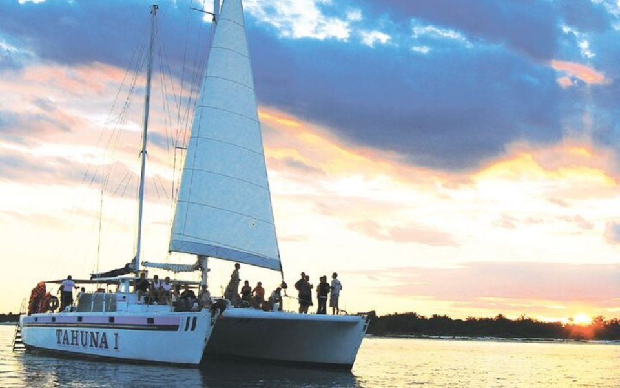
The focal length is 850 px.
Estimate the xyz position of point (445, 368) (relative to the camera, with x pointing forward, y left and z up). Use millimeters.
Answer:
(36031, -5795, -7419)

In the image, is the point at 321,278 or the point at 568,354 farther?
the point at 568,354

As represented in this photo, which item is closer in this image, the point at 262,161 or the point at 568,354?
the point at 262,161

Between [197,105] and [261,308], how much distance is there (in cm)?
777

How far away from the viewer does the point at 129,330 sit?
1096 inches

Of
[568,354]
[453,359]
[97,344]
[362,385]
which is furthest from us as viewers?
[568,354]

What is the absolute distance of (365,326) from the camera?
94.1 ft

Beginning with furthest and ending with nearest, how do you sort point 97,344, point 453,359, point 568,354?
point 568,354 → point 453,359 → point 97,344

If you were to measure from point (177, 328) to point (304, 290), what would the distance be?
5.05 metres

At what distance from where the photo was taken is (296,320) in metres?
28.0

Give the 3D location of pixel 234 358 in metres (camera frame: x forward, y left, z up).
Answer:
(32.34, 2.88, -6.29)

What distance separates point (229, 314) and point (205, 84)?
9.34 metres

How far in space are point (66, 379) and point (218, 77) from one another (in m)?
12.3

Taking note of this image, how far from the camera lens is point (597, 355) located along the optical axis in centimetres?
5453

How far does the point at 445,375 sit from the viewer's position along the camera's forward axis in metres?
31.6

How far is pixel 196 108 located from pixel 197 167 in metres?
2.41

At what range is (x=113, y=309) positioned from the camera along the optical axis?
29391mm

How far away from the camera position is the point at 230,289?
2891cm

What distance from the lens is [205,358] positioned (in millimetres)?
32625

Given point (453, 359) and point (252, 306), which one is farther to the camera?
point (453, 359)

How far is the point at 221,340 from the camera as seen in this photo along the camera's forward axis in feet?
105

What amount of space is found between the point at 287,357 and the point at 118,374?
291 inches

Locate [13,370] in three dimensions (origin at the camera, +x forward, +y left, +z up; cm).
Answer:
(2758, 968, -574)
